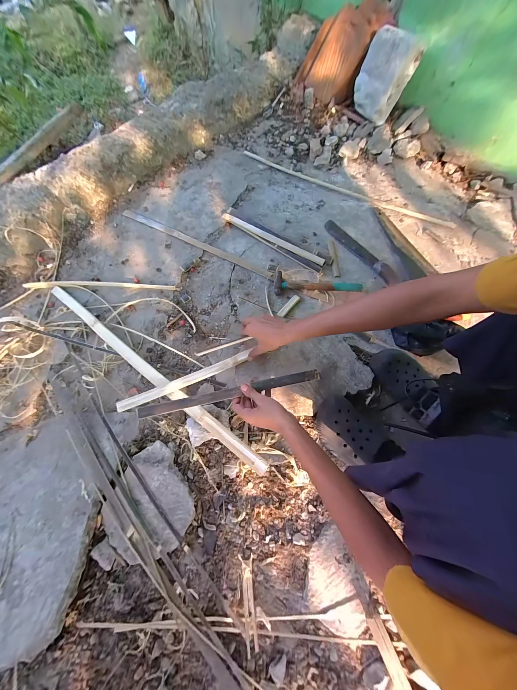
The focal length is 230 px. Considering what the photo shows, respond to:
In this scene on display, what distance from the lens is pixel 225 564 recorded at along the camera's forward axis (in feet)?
1.689

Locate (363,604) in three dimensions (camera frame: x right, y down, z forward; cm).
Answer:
(22.7, 56.2, 49.4)

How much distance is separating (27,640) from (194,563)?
309mm

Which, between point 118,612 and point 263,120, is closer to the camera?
point 118,612

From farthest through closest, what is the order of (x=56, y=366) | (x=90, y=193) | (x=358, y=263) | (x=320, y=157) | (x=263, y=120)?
(x=263, y=120) → (x=320, y=157) → (x=90, y=193) → (x=358, y=263) → (x=56, y=366)

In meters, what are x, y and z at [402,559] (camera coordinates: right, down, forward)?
(0.210, 0.313, 0.333)

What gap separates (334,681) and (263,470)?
17.18 inches

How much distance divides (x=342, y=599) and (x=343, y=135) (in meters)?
1.624

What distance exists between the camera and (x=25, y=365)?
66.7cm

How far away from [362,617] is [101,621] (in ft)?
1.746

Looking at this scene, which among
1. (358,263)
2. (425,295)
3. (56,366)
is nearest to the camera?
(425,295)

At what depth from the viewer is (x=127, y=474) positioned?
1.810ft

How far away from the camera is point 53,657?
1.396ft

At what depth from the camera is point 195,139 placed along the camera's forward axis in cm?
102.5

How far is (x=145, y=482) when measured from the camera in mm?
543

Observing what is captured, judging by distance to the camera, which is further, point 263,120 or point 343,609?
point 263,120

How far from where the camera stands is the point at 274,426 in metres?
0.471

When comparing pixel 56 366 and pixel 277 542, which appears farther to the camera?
pixel 56 366

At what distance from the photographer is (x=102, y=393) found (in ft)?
2.115

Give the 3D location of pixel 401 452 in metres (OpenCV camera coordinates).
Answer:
(0.315, 0.236, 0.504)

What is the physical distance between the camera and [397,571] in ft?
0.864

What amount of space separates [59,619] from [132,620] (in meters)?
0.133

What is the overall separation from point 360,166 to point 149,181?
3.000ft
